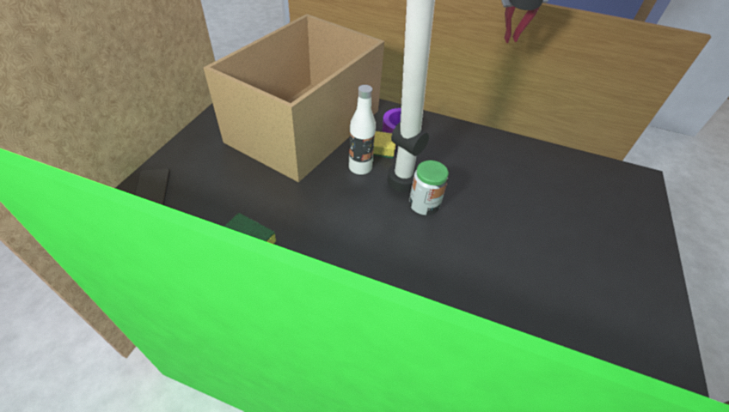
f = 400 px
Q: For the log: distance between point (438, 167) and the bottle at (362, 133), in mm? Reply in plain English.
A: Straight line: 193 mm.
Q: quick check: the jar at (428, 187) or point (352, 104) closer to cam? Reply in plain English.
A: The closer one is the jar at (428, 187).
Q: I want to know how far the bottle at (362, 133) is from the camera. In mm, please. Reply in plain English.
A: 925 mm or so.
